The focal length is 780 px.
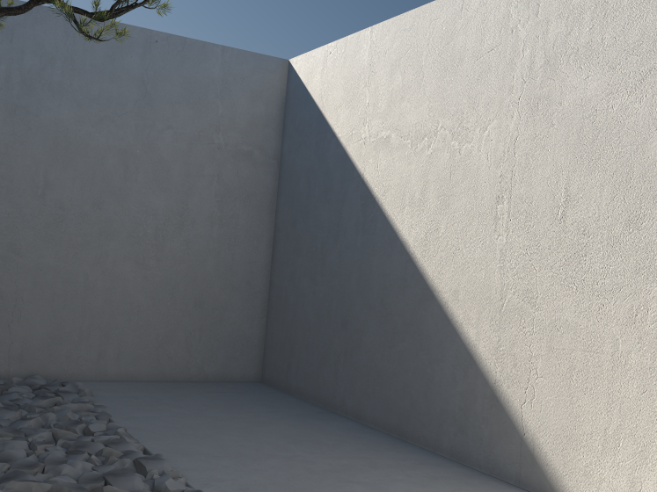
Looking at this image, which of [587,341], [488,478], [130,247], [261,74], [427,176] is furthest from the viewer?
[261,74]

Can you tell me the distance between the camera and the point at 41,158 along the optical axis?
5.63 metres

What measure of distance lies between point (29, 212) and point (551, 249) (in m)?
3.69

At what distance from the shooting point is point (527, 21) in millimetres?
4262

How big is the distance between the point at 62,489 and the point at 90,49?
373 cm

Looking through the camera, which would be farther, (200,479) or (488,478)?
(488,478)

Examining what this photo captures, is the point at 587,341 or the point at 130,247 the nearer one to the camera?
the point at 587,341

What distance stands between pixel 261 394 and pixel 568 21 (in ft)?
11.3

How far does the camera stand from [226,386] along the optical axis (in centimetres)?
620

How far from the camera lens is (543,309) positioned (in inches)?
156

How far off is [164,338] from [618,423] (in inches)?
145

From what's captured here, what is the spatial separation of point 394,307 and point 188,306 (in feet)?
6.45

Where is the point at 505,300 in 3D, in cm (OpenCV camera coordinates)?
(94, 29, 420)

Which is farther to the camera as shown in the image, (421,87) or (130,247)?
(130,247)

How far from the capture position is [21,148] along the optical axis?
5.56 metres

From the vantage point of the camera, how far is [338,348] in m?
5.58

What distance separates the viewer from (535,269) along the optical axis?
4.04 m

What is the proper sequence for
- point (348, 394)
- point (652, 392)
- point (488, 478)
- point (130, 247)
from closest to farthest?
point (652, 392), point (488, 478), point (348, 394), point (130, 247)

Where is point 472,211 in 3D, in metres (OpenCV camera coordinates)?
(0.82, -0.20, 4.49)

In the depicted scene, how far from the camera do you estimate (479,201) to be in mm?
4448

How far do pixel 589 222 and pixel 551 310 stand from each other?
0.47 metres

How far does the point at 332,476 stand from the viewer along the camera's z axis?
3.83 meters

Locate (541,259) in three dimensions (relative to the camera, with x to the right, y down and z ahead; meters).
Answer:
(1.08, 0.07, 4.01)
